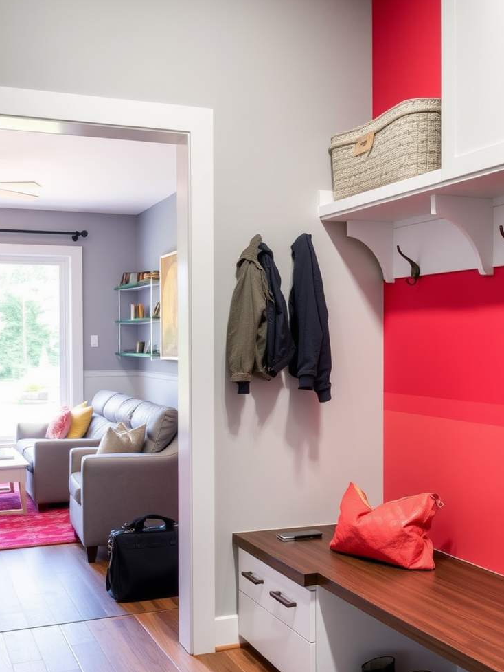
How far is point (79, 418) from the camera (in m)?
7.035
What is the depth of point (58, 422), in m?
6.973
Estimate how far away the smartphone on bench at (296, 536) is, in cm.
315.6
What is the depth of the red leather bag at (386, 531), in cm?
272.5
